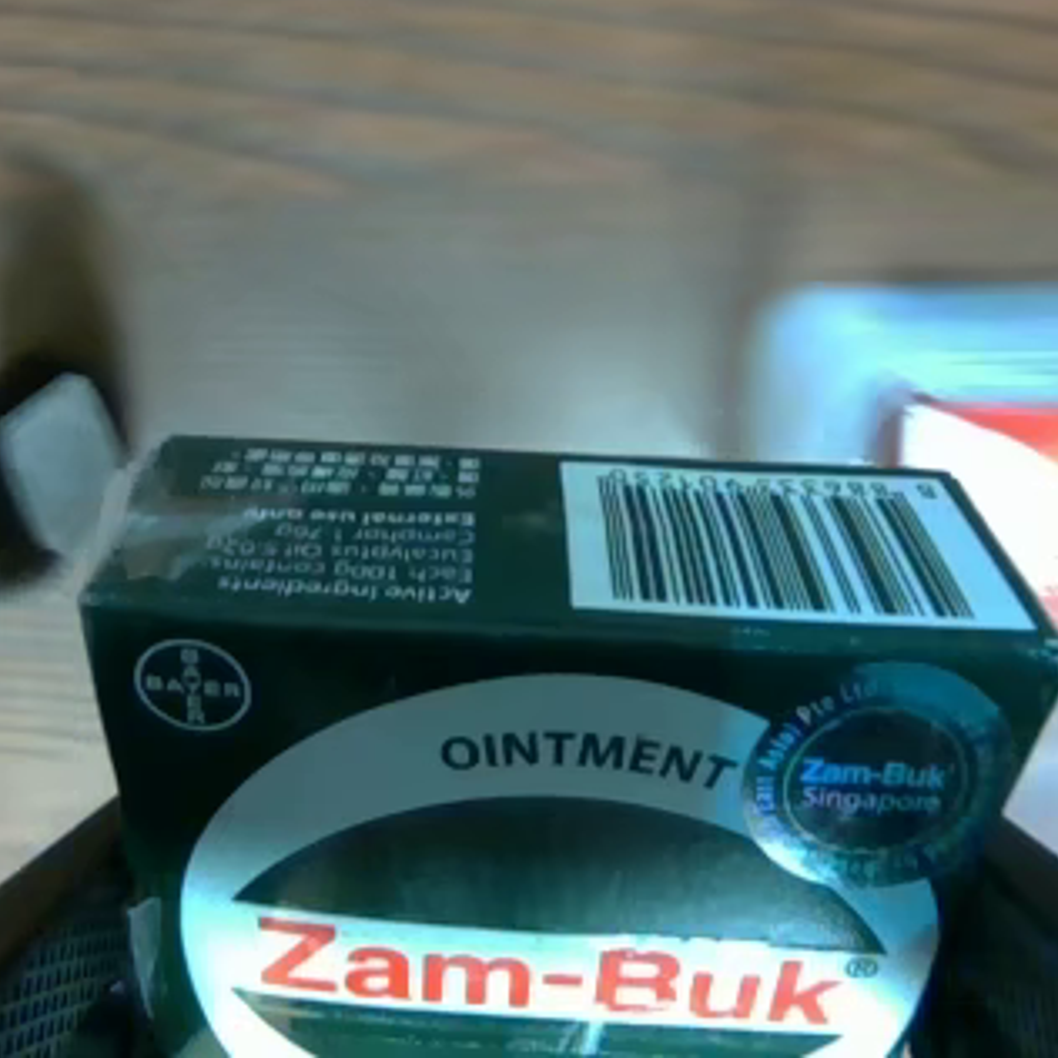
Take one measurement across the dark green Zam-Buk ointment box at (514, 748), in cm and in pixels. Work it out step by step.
Real span ≈ 6.0 cm
Endpoints: (112, 748), (1029, 748)
Apparent span = 1029 − 112 = 917 px
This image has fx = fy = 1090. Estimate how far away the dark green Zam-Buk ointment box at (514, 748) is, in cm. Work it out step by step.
Distance = focal length × real span / apparent span = 1090 × 6.0 / 917 = 7.1 cm
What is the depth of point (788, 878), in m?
0.07
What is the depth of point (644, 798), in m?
0.07
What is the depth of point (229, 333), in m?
0.31
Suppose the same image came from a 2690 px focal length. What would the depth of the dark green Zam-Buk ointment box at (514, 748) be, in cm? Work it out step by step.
Distance = focal length × real span / apparent span = 2690 × 6.0 / 917 = 17.6 cm
